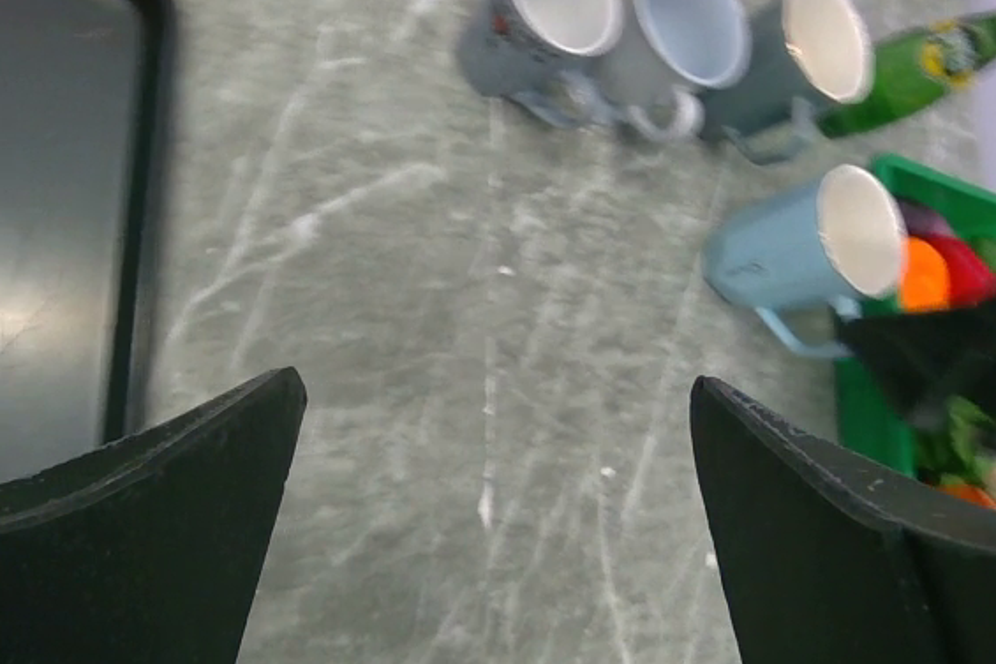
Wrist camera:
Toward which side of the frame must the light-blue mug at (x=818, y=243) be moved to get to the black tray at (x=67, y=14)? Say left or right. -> left
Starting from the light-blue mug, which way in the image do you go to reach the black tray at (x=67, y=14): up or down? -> up
